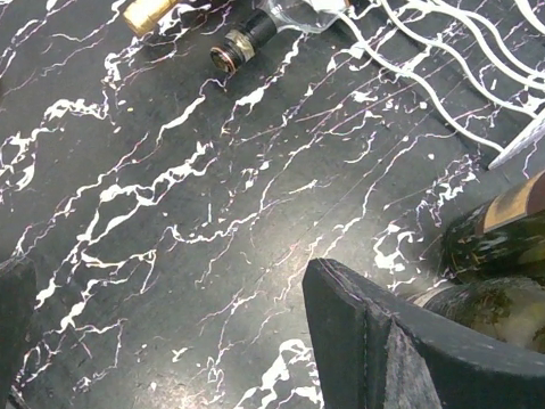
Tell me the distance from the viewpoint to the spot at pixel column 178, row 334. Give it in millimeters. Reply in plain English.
Depth: 425 mm.

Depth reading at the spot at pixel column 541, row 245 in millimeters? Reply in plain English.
It's roughly 300 mm from the lens.

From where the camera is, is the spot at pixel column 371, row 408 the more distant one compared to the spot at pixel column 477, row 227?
no

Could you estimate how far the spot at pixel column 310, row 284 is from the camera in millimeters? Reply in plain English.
I'd say 146 mm.

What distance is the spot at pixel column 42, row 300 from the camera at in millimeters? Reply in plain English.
It's about 429 mm away.

